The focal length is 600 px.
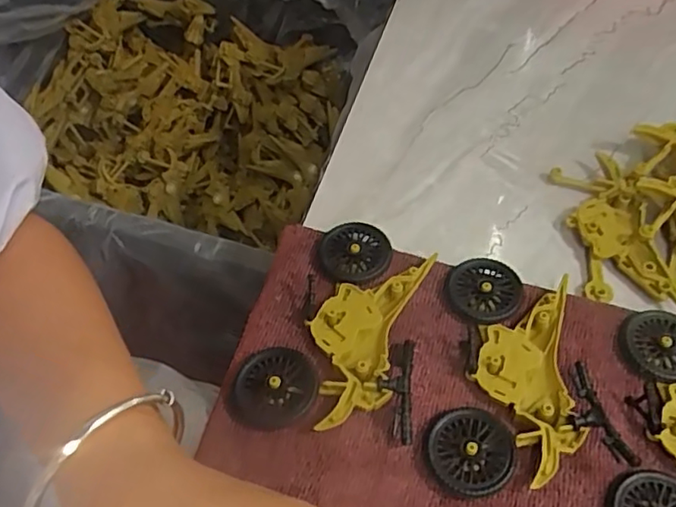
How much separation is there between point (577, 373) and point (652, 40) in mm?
300

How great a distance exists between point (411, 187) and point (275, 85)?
1.443ft

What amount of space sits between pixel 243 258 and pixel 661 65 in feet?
1.08

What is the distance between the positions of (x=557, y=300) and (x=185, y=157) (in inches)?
21.11

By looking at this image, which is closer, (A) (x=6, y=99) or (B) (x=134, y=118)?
(A) (x=6, y=99)

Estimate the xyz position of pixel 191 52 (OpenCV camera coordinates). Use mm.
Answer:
(-191, -262, 782)

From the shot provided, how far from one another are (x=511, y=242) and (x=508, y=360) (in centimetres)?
8.1

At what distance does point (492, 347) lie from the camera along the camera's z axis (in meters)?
0.28

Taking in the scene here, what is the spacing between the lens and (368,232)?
322mm

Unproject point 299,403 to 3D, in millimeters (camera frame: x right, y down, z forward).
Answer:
(-17, 67, 266)

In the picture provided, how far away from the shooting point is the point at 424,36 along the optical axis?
0.45 m

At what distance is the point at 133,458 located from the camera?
176 mm

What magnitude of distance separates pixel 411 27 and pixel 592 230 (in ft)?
0.71

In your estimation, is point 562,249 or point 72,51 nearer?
point 562,249

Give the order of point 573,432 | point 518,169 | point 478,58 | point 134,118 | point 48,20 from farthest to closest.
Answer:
1. point 134,118
2. point 48,20
3. point 478,58
4. point 518,169
5. point 573,432

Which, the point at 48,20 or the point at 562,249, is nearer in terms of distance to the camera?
the point at 562,249

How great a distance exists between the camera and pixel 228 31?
77.3 cm

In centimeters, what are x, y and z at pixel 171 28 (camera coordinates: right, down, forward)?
(-22.3, -30.3, 80.5)

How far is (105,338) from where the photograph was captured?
0.25m

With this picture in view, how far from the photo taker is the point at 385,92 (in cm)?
40.8

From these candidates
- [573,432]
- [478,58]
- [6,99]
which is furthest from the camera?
[478,58]

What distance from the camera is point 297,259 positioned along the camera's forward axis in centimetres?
31.5

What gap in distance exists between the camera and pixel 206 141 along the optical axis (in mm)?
741
